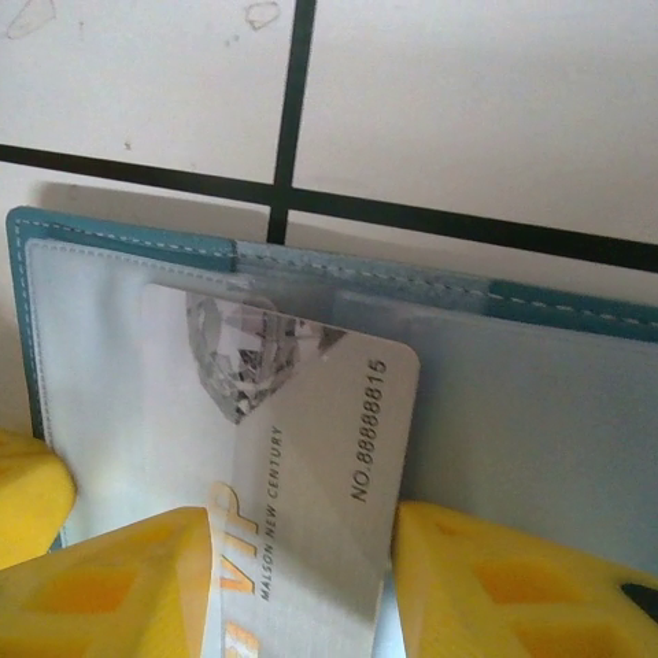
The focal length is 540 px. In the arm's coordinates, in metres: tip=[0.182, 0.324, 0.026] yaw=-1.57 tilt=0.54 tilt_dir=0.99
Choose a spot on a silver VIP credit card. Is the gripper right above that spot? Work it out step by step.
Silver VIP credit card: pixel (302, 454)
Going straight down, the gripper lands at: (308, 524)
Gap right in the image ~ 0.000 m
Gap up in the image ~ 0.014 m
Image right, in the arm's axes = (cos(yaw), sin(yaw)) = (cos(-1.57), sin(-1.57)) = (0.001, -1.000)
Image up, in the arm's axes = (-sin(yaw), cos(yaw)) = (1.000, 0.001)
Move = gap right * image right + gap up * image up = 0.000 * (0.001, -1.000) + 0.014 * (1.000, 0.001) = (0.014, 0.000) m
Target = tip + move = (0.182, 0.324) + (0.014, 0.000) = (0.196, 0.324) m
Length of the move = sqrt(0.014**2 + 0.000**2) = 0.014 m
Lined up (within 0.02 m)? 0.014 < 0.02, so yes
